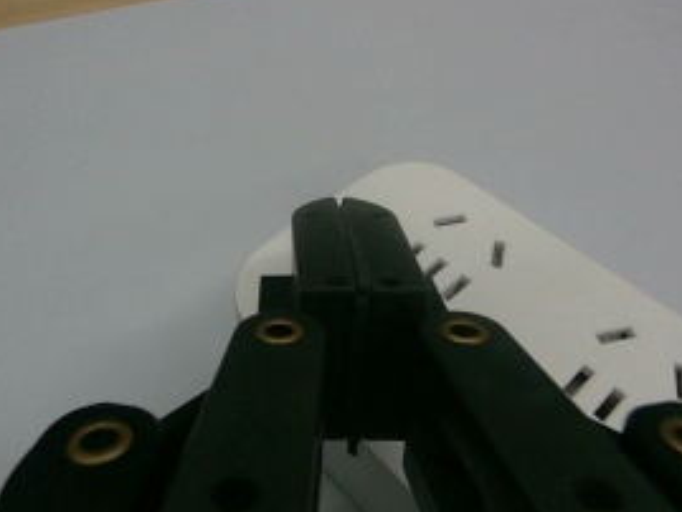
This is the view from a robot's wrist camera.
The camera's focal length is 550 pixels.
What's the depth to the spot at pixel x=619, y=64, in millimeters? 230mm
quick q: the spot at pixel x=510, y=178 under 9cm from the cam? no
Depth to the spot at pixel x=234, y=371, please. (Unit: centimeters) 6.6cm
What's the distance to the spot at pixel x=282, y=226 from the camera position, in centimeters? 16.8cm
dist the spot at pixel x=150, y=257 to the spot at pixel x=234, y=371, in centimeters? 10.2cm
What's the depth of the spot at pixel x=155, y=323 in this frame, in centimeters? 14.4cm
